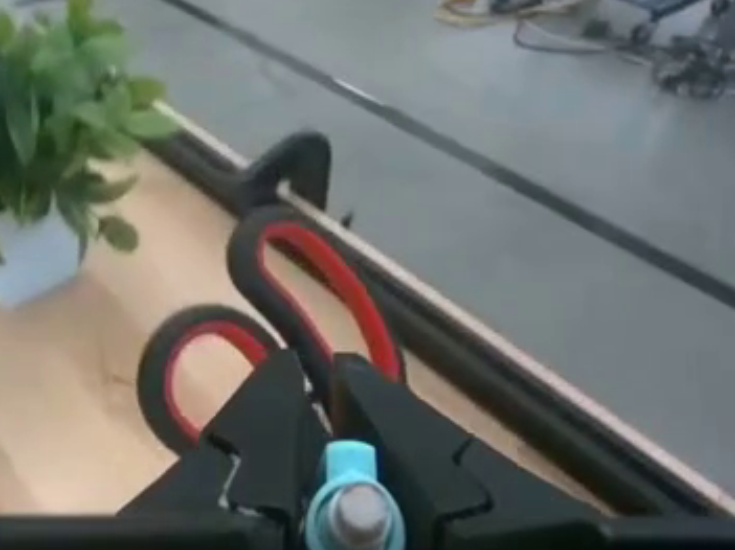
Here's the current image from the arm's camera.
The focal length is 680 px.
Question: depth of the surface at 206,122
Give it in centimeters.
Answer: 207.3

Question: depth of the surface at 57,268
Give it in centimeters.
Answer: 33.1

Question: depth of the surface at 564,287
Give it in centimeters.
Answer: 171.8

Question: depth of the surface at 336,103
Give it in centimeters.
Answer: 224.2

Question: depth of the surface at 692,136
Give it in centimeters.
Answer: 233.9

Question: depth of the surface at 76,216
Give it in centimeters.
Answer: 28.2

